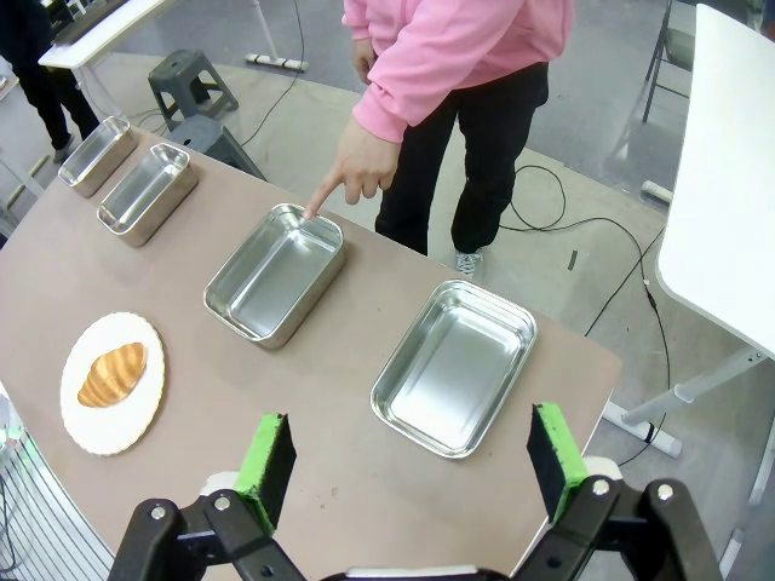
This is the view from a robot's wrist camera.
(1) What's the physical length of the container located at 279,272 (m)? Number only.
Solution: 0.190
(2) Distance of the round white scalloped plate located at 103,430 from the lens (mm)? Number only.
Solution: 518
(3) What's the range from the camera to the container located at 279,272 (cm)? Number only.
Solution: 59.9
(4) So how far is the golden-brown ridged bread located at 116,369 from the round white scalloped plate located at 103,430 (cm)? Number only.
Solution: 9.6
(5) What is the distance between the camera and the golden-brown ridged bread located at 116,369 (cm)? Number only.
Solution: 52.5
